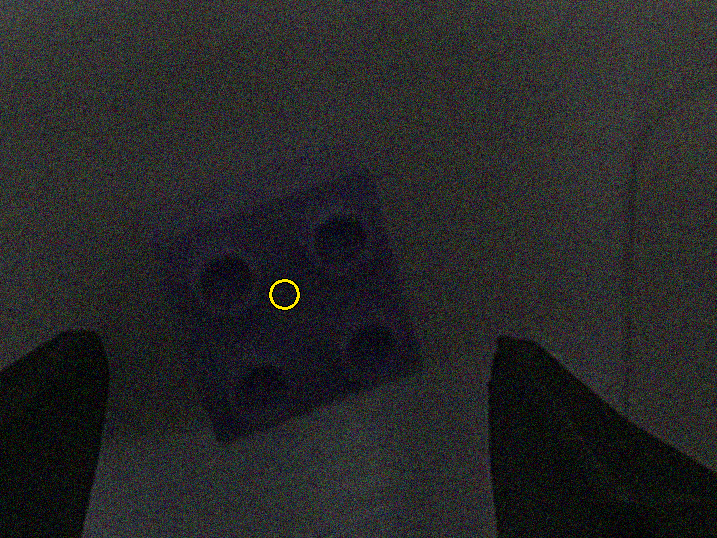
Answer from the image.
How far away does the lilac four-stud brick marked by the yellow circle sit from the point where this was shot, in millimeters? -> 136
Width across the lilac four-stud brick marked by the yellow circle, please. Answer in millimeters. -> 30
